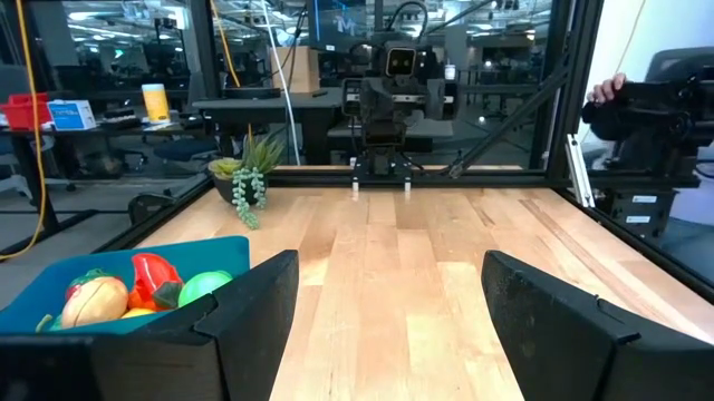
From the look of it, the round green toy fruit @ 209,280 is 11.6 inches from the camera.
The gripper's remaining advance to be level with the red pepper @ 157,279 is 7.6 inches.
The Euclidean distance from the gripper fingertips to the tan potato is 11.7 inches.
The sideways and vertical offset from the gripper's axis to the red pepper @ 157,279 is 7.8 inches left and 4.8 inches down.
